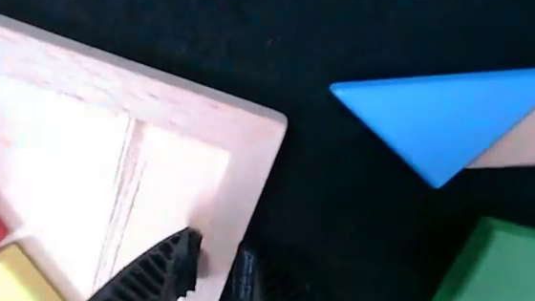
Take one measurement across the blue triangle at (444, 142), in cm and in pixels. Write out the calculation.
True span ≈ 2.4 cm
Opposite edges: (439, 74), (447, 180)
Apparent span = √((447 - 439)² + (180 - 74)²) = 106 px
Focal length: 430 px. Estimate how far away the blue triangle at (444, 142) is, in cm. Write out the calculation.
Depth = focal length × true span / apparent span = 430 × 2.4 / 106 = 9.7 cm
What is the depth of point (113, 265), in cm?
13.1
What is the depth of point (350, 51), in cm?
9.4
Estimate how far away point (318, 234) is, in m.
0.117
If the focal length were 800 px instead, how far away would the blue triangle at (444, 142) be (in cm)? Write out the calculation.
Depth = focal length × true span / apparent span = 800 × 2.4 / 106 = 18.1 cm
